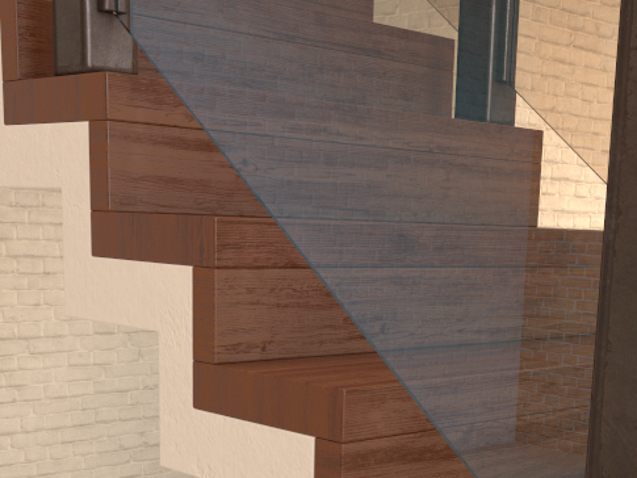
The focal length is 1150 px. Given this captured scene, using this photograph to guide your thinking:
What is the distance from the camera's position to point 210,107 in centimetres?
160

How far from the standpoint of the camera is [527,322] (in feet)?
3.93

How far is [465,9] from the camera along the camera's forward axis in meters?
1.27

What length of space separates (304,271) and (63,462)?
4283mm

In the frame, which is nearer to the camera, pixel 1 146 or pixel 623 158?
pixel 623 158

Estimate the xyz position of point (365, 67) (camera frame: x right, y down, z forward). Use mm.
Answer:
(56, -192, 1383)

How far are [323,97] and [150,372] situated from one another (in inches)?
183

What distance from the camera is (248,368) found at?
1.50m

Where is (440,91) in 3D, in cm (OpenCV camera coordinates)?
(13, -16, 130)

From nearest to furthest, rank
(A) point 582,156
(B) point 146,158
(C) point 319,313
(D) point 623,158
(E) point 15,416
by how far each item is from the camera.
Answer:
1. (D) point 623,158
2. (A) point 582,156
3. (C) point 319,313
4. (B) point 146,158
5. (E) point 15,416

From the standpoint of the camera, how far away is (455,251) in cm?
127

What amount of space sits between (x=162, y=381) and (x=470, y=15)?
67 cm

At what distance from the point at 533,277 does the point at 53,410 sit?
4683mm

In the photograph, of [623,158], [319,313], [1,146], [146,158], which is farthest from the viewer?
[1,146]

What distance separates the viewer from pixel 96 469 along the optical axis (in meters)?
5.71

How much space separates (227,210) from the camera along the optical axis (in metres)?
1.85

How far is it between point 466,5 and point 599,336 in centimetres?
39

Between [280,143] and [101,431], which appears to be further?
[101,431]

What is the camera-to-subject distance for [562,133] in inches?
46.0

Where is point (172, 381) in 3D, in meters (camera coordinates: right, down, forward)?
(-0.20, 0.20, 1.60)

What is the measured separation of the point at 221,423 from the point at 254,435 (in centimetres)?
7

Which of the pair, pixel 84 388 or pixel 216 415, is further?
pixel 84 388

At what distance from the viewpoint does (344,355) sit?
1676 millimetres
